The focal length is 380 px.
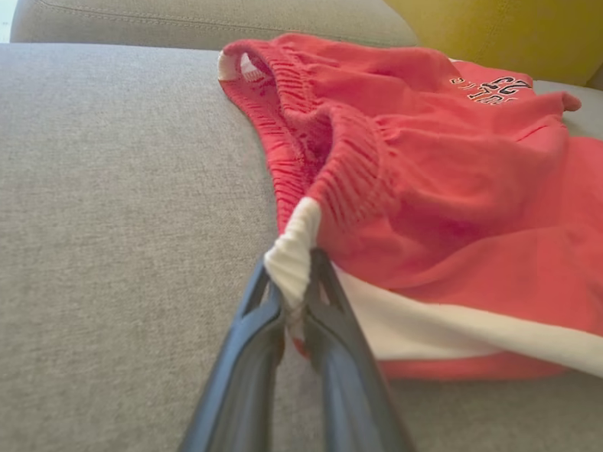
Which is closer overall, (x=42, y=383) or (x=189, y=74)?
(x=42, y=383)

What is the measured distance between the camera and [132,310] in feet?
0.40

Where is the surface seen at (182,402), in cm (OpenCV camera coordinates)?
(-3.4, 5.0, 10.9)

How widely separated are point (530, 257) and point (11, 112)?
0.25 metres

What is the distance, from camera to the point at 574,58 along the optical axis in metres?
0.58

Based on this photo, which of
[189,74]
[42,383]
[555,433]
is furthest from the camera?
[189,74]

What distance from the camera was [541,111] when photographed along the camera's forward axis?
0.829ft

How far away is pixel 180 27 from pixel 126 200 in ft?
1.19

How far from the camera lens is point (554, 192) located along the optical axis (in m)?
0.19

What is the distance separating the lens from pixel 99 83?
213mm

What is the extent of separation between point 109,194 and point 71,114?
6.8 cm

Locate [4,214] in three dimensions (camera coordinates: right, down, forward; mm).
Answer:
(-113, -4, 136)

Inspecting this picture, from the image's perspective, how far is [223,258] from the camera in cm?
14.4

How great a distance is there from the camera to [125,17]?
0.40m

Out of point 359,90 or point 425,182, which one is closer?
point 425,182

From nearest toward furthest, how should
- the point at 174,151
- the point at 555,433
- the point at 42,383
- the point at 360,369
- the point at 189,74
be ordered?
1. the point at 360,369
2. the point at 42,383
3. the point at 555,433
4. the point at 174,151
5. the point at 189,74

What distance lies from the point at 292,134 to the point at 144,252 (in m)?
0.08

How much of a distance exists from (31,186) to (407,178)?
15.1 cm

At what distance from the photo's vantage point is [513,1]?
19.44 inches

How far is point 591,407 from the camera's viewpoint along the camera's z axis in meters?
0.14

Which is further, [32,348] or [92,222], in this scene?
[92,222]

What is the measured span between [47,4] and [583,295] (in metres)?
0.53

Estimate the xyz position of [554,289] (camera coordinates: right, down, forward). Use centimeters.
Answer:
(9.2, 2.3, 13.9)
